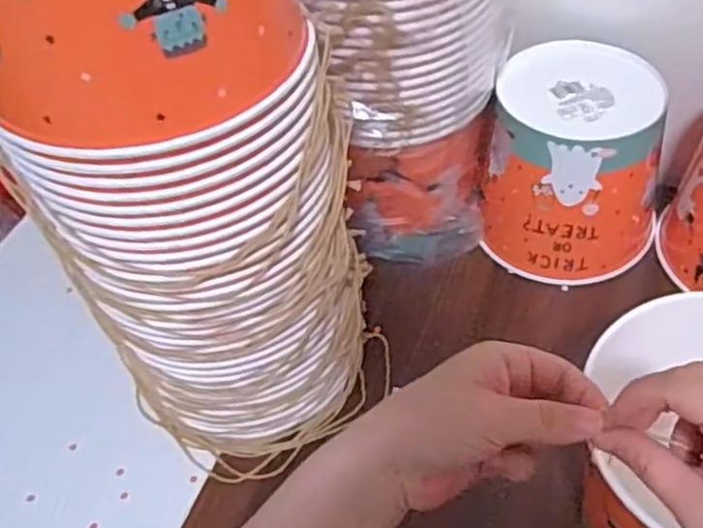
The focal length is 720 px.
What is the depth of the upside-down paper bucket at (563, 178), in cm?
59.9
